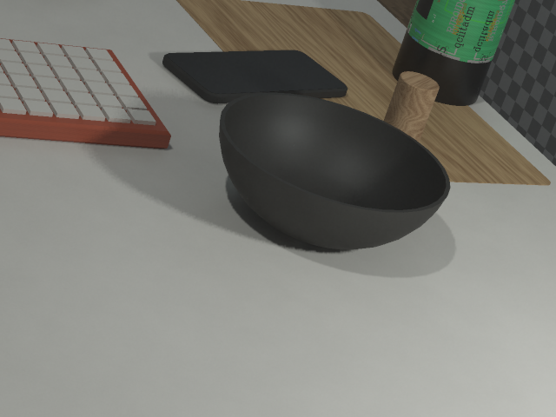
the bowl located at (329, 168) camera depth:
1.23 m
point (63, 129) camera depth:
1.17 m
the phone located at (253, 74) camera depth:
1.36 m
point (394, 93) camera depth:
1.24 m
